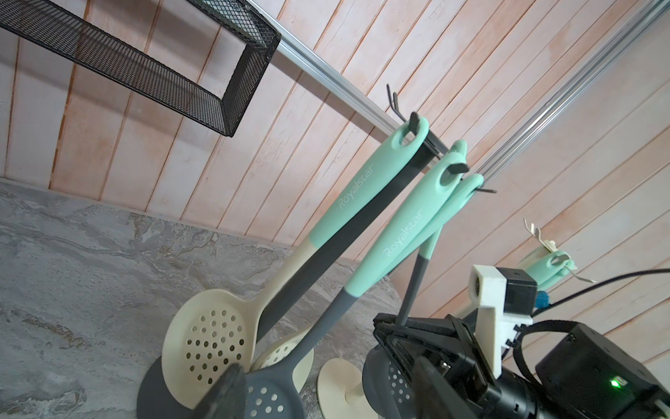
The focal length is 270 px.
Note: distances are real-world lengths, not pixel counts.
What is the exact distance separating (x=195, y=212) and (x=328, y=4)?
434 millimetres

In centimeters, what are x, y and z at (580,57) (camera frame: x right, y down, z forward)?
(61.6, -35.7, 70.8)

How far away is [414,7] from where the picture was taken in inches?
19.34

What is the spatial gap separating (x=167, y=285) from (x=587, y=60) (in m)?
1.062

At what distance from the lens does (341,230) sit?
0.736ft

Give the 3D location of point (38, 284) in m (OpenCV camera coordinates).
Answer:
(-0.365, 0.086, 0.324)

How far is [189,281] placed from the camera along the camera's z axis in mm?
454

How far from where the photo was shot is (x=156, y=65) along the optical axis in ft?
1.151

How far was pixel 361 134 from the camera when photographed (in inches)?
24.03

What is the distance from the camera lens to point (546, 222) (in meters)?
0.719

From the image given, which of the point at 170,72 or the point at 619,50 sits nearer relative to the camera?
the point at 170,72

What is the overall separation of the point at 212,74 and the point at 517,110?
750 mm

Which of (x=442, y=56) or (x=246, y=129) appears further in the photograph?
(x=442, y=56)

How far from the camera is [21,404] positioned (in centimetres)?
25.2

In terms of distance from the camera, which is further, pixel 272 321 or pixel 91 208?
pixel 91 208

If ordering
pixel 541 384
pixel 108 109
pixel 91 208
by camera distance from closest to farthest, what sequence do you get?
pixel 541 384 < pixel 108 109 < pixel 91 208

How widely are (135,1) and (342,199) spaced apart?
0.389 metres

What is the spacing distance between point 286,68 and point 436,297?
74.7 centimetres

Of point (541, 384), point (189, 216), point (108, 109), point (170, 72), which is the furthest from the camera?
point (189, 216)

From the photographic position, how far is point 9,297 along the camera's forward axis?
0.983ft

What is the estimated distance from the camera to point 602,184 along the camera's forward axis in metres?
0.666

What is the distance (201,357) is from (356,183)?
24.0 centimetres

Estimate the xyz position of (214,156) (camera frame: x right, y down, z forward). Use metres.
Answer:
(-0.226, -0.092, 0.510)
